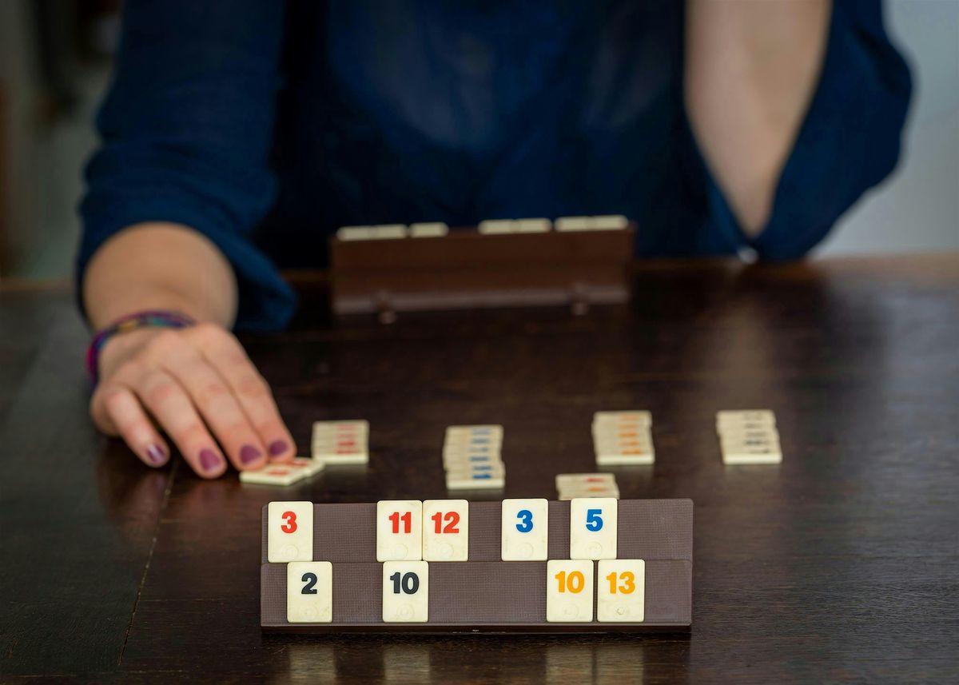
(1) How far is the beaded bracelet at (125,328) from the orange numbered tile group at (622,437)? Give it in cm. Digits only.
Solution: 30.5
(2) teleop here, will the orange numbered tile group at (622,437) fit between the pads at 1 cm open?
Solution: no
(3) distance camera the orange numbered tile group at (622,437)
Give it in cm. Digits only.
Solution: 100.3
